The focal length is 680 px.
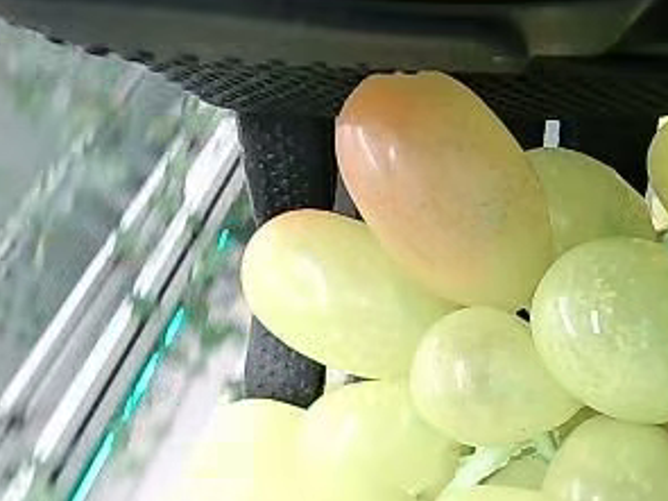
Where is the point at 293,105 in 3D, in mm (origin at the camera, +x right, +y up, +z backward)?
(-5, 19, -98)

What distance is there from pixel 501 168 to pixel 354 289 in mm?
26

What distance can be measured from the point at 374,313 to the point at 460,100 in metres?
0.031

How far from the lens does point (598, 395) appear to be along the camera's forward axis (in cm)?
7.4

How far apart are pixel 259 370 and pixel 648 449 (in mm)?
73

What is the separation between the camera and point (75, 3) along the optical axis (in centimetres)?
6.3

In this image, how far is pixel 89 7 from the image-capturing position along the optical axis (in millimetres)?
63

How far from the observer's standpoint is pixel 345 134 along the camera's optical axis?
0.273 ft

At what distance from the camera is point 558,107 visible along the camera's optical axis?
0.263 ft

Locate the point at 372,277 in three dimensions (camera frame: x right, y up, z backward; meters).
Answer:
(0.005, -0.004, -0.094)

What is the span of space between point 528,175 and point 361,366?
3.6cm

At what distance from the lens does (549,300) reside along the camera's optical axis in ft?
0.251

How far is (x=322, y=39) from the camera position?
0.204ft

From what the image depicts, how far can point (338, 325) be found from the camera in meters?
0.096

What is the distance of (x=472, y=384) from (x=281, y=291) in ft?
0.106

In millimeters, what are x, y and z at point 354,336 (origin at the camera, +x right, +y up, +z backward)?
(3, -12, -96)

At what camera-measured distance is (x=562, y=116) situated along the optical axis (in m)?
0.083
